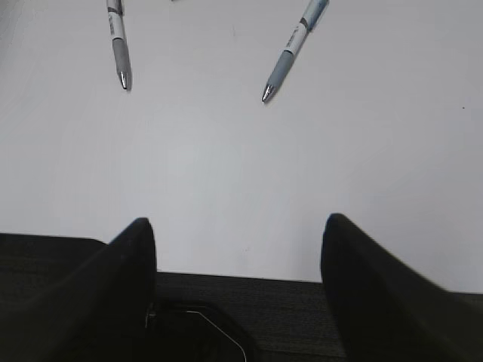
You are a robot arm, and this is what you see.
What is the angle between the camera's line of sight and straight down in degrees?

15

